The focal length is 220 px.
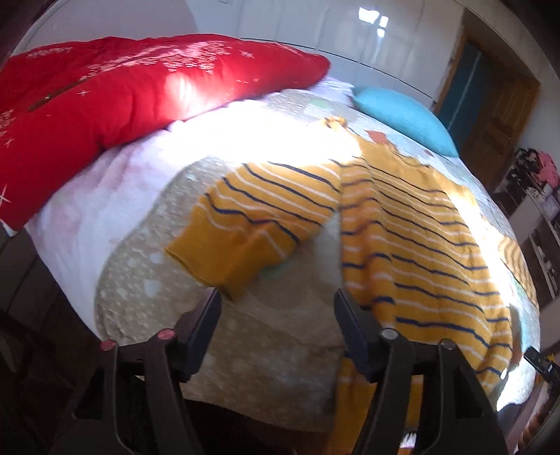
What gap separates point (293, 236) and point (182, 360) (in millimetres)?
148

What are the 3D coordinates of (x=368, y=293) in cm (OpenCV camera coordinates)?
(7.6, 5.0, 16.5)

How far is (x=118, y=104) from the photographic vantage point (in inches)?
7.85

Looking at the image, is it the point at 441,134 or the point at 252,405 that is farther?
the point at 441,134

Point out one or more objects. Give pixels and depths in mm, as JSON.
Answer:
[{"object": "blue pillow", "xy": [402, 116], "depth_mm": 537}, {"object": "bed", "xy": [273, 350], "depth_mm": 135}, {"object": "yellow striped sweater", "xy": [420, 238], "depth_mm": 236}]

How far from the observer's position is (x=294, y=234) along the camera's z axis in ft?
0.646

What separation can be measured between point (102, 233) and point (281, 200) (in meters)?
0.188

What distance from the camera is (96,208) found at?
169 mm

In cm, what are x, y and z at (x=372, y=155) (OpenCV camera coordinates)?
(17.2, -14.3, 34.3)

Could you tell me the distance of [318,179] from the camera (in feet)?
0.864

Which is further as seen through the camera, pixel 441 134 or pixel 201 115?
pixel 441 134

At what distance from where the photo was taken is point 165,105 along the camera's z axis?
27.3 cm

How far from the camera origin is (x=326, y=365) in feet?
0.437

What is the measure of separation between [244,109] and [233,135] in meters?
0.143

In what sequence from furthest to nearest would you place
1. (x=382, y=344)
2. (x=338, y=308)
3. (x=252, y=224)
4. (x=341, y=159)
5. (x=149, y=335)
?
(x=341, y=159) > (x=252, y=224) > (x=149, y=335) > (x=338, y=308) > (x=382, y=344)

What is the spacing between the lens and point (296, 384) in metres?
0.128

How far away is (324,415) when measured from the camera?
11.4cm

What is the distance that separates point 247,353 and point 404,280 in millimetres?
159
